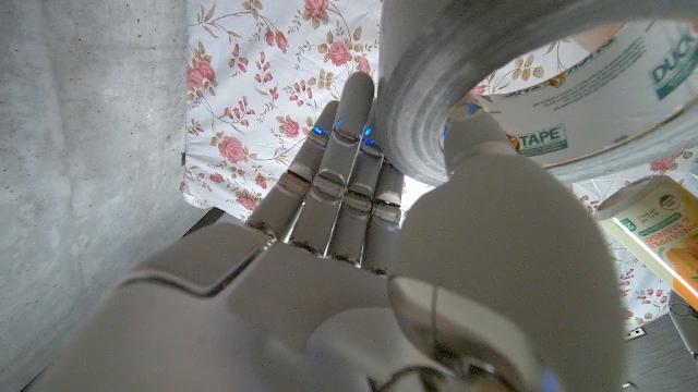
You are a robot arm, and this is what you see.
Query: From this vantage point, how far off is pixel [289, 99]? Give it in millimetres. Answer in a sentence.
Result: From the viewpoint of this photo, pixel [289, 99] is 598 mm away.
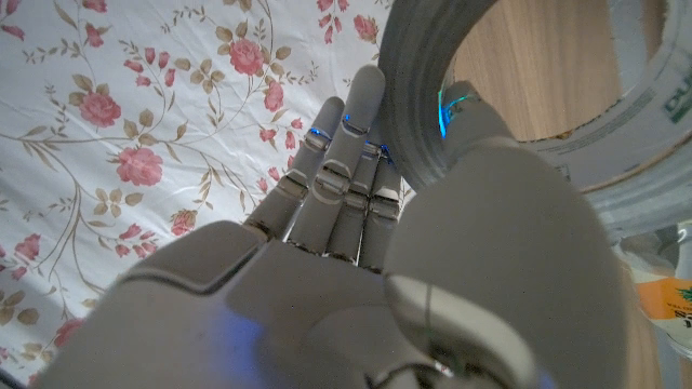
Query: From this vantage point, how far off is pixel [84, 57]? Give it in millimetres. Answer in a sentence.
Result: From the viewpoint of this photo, pixel [84, 57] is 303 mm away.
